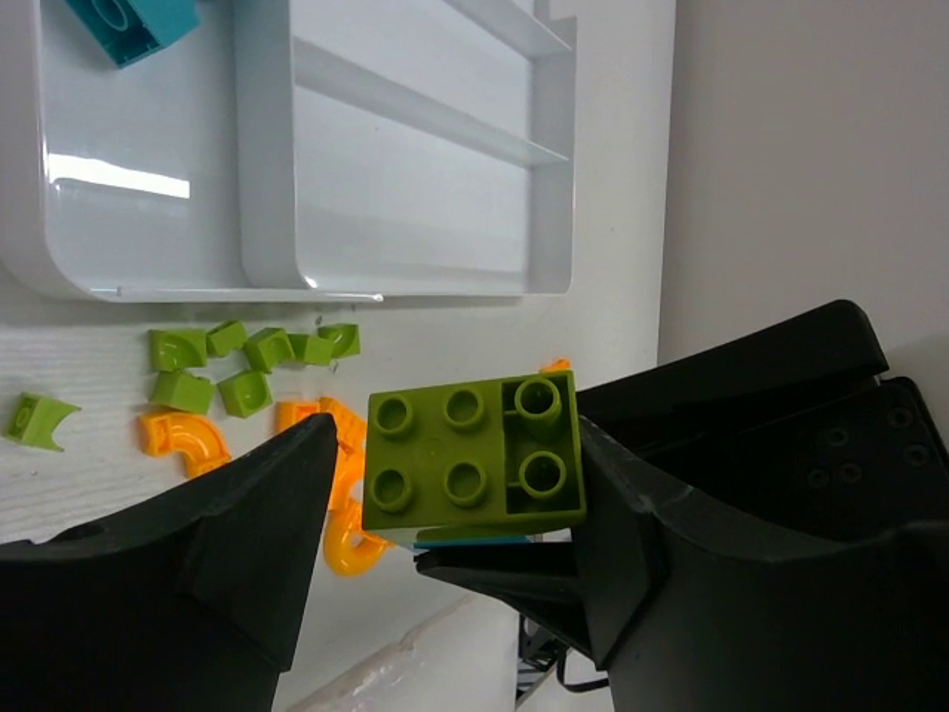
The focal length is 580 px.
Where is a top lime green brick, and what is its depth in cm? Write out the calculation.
Location: (472, 453)
Edges: (364, 468), (580, 447)
Size in the image = √((580 − 364)² + (468 − 447)²) = 217 px
True size ≈ 4.7 cm
Depth = focal length × true size ÷ size in the image = 580 × 4.7 ÷ 217 = 12.6 cm
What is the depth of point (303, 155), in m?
0.273
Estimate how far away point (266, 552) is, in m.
0.102
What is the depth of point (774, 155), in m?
0.708
